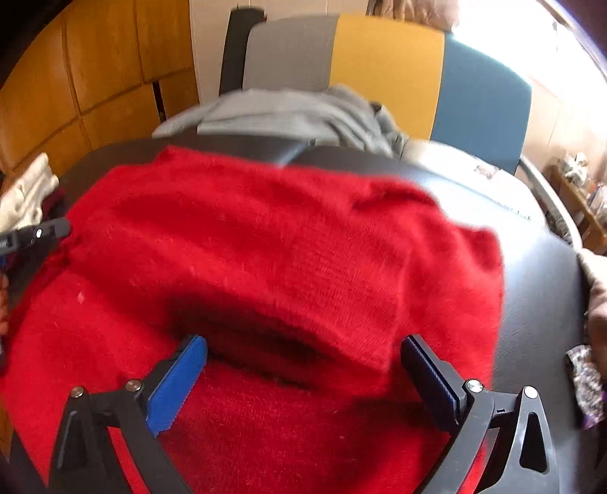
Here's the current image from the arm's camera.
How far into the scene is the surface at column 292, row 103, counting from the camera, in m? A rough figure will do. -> about 0.56 m
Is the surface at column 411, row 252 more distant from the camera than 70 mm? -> yes
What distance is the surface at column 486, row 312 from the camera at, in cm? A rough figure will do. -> about 12 cm
